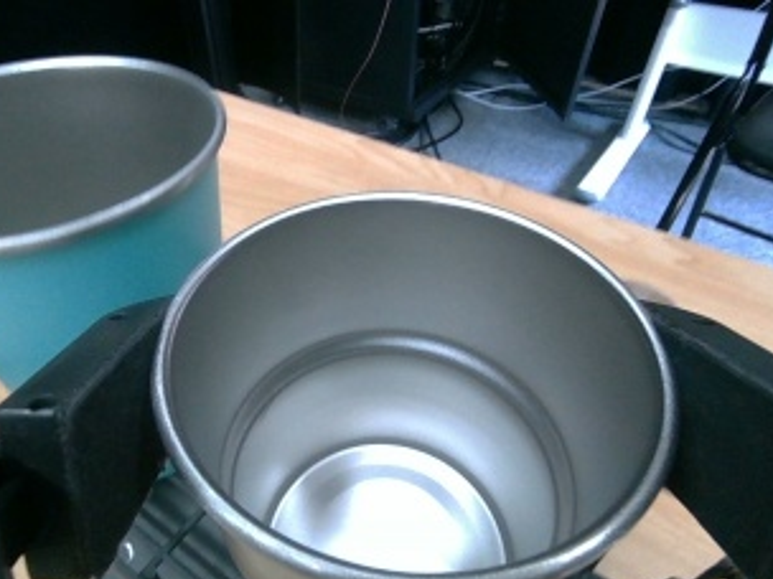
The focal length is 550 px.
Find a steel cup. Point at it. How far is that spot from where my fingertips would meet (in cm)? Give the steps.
Where the fingertips would meet: pixel (386, 336), depth ≈ 11.2 cm
Steel cup: pixel (415, 420), depth ≈ 13.7 cm
Ahead = object depth - fingertip depth = 13.7 - 11.2 = 2.5 cm
Right of the fingertips ≈ 0.9 cm
Down from the fingertips ≈ 2.2 cm
Total distance = √(ahead² + right² + down²) = √(2.5² + 0.9² + 2.2²) = 3.4 cm
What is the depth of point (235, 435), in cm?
10.9
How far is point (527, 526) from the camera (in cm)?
11.3
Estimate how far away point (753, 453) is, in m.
0.065
